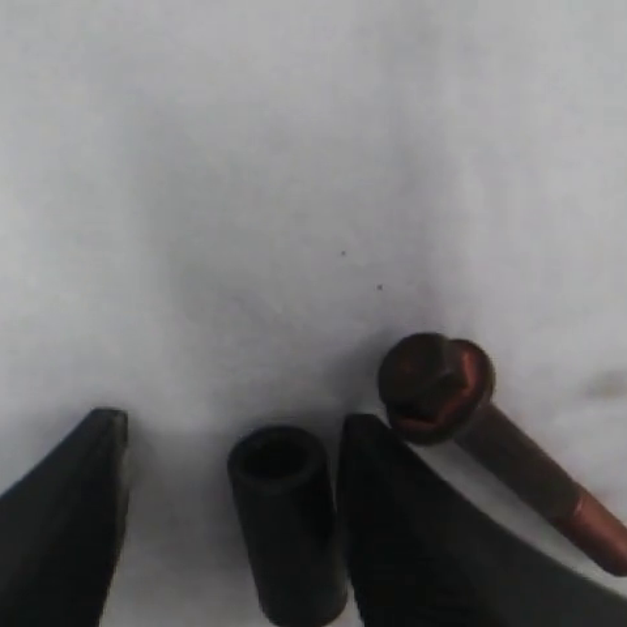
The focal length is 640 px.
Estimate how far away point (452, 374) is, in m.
0.10
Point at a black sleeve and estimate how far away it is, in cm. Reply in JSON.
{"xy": [286, 523], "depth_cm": 11.3}
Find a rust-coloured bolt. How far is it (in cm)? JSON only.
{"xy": [503, 450], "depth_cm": 11.5}
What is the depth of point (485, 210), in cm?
11.3
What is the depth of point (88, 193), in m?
0.11
